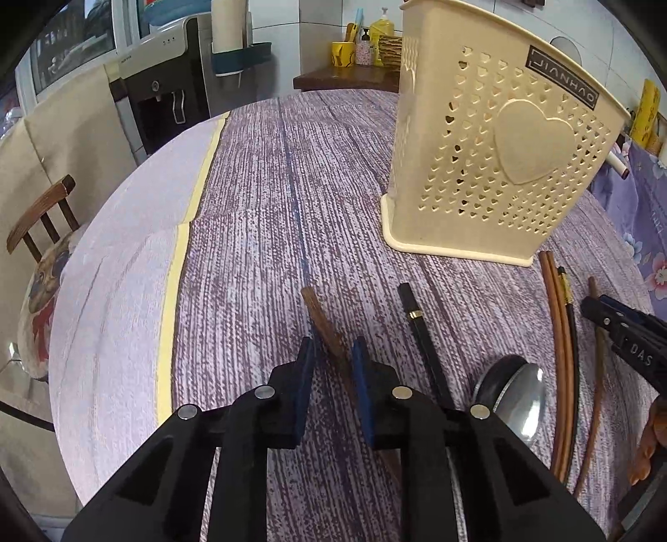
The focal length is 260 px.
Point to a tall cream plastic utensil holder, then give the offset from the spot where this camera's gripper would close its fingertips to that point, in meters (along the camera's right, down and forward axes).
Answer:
[496, 167], offset (0.085, -0.094, -0.026)

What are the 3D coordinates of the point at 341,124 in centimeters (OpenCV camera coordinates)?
(0.9, -20.5, 29.2)

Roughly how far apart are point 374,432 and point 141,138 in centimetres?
95.9

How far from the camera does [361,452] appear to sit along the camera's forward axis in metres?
0.099

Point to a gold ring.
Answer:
(415, 314)

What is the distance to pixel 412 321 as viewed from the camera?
0.136 m

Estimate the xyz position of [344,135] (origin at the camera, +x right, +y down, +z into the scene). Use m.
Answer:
(0.013, -0.171, 0.269)

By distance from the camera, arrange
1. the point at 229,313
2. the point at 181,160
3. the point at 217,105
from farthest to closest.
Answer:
1. the point at 217,105
2. the point at 181,160
3. the point at 229,313

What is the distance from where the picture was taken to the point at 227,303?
5.59 inches

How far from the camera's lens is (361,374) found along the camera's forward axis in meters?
0.091

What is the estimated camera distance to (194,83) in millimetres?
411

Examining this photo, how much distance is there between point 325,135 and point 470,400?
29.4cm

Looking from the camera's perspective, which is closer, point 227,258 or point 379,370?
point 379,370

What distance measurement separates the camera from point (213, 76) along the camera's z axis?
440 mm

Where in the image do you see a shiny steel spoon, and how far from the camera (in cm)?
(517, 400), 9.0 cm

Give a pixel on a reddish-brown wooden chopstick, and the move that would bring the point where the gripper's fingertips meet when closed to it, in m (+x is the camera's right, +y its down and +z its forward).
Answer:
(321, 317), offset (-0.007, -0.014, 0.009)

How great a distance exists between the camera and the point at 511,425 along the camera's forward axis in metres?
0.086

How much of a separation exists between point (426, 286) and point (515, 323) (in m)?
0.069

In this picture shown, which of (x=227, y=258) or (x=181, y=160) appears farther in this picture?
(x=181, y=160)

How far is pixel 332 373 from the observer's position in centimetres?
12.2

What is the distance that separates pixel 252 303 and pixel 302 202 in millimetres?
91
